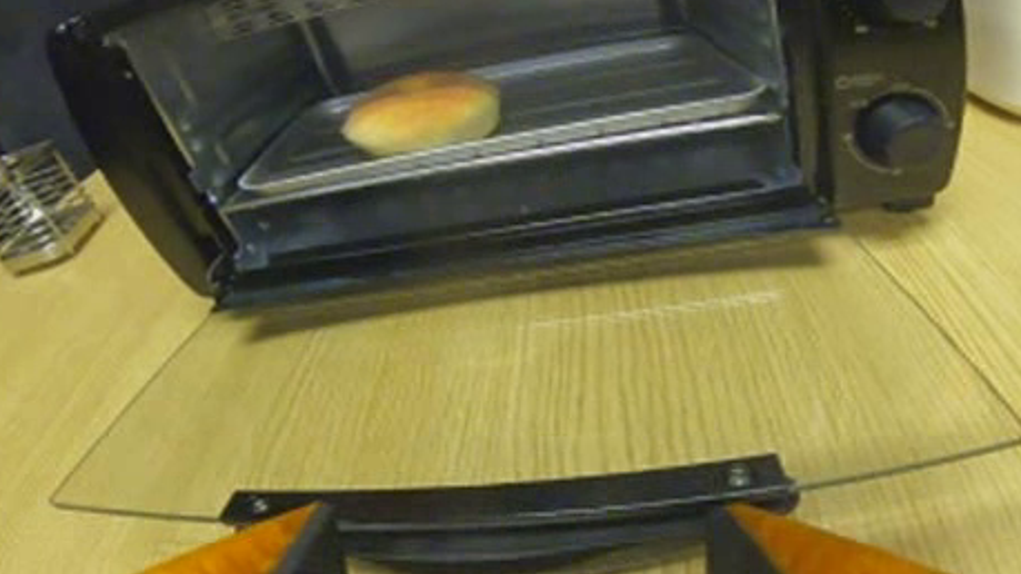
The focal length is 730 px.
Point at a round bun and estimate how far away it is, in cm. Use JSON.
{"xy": [421, 110], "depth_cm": 32.9}
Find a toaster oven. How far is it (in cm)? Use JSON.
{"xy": [523, 76], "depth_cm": 39.8}
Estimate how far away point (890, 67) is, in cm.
24.1
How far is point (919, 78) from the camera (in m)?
0.242
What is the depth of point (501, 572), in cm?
19.3
